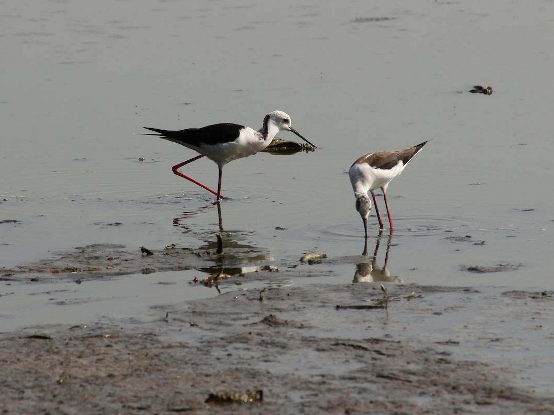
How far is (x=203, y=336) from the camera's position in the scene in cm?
1068

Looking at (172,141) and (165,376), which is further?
(172,141)

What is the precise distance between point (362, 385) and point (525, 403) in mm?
908

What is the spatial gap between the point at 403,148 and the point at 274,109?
168 inches

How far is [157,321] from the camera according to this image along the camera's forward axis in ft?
37.3

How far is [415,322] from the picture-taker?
36.4 ft

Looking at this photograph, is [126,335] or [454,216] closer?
[126,335]

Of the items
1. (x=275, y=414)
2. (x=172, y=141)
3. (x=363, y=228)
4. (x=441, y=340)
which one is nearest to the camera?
(x=275, y=414)

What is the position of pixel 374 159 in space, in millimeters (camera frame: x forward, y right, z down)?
(17954, 993, -491)

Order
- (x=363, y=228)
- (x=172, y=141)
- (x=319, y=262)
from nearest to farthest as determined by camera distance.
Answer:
(x=319, y=262), (x=363, y=228), (x=172, y=141)

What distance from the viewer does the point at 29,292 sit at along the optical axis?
42.3 feet

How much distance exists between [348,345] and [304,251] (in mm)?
5137

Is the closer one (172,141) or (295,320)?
(295,320)

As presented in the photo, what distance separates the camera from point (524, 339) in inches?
411

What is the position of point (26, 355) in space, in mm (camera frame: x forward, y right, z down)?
(10038, -1431, 844)

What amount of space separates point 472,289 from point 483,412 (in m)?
4.27

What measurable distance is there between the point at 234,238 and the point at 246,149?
479 cm

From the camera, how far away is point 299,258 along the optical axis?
581 inches

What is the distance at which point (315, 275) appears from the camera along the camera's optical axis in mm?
13703

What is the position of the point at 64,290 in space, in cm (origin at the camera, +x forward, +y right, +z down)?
(1302, -157, 61)

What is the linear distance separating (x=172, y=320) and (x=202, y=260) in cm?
336

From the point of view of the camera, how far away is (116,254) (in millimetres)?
14929

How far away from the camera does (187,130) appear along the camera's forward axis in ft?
70.4
